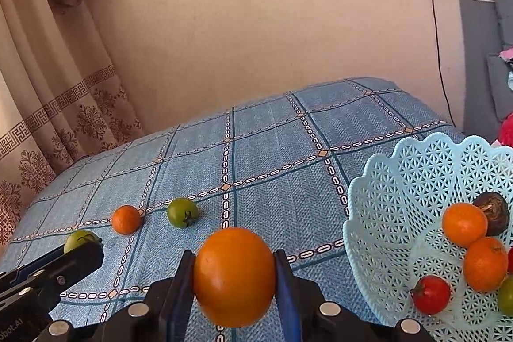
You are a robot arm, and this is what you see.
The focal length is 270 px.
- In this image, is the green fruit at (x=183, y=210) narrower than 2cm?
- no
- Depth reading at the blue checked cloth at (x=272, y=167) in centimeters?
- 34.6cm
